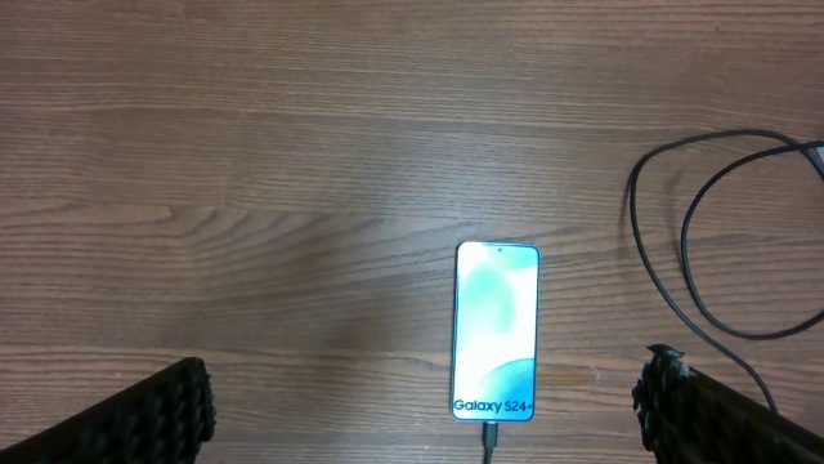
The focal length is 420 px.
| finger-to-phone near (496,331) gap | 11 in |
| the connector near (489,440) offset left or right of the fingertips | right 3 in |
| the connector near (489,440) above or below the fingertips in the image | below |
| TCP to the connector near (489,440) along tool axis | 7 in |
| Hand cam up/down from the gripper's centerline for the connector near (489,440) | down |
